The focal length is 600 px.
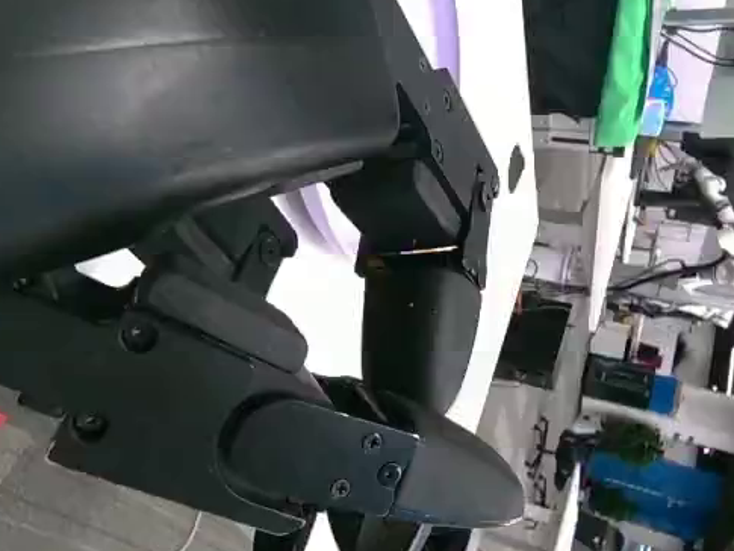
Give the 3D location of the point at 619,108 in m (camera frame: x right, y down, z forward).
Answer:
(0.415, -0.276, 0.964)

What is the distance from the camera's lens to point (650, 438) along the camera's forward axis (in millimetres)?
5095

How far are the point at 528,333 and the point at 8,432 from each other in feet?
7.164

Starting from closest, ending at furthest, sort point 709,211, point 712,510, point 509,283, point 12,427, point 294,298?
point 294,298 < point 509,283 < point 12,427 < point 709,211 < point 712,510

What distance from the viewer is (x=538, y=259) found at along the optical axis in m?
2.626

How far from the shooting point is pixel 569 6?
2.884 feet

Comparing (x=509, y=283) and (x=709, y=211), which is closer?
(x=509, y=283)

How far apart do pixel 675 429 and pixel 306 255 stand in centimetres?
560.6

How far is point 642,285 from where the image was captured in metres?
2.521

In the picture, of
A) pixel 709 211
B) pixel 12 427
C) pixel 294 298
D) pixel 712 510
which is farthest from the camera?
pixel 712 510

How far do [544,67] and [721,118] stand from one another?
1.989 ft

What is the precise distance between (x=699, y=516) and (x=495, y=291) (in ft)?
17.374

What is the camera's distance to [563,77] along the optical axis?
0.977 meters

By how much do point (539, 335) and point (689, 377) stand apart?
10.485 ft

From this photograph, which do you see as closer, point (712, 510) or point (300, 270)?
point (300, 270)

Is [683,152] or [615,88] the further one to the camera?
[683,152]

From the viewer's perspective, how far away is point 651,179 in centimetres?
268.5

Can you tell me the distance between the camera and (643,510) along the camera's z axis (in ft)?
16.384

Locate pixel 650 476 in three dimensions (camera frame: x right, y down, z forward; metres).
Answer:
(2.511, 1.788, 5.033)

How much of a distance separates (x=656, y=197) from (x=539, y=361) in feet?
3.057

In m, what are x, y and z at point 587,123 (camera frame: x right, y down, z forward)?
(0.386, -0.267, 1.029)

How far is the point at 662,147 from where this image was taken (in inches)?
98.35

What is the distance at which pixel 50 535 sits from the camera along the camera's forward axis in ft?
3.720
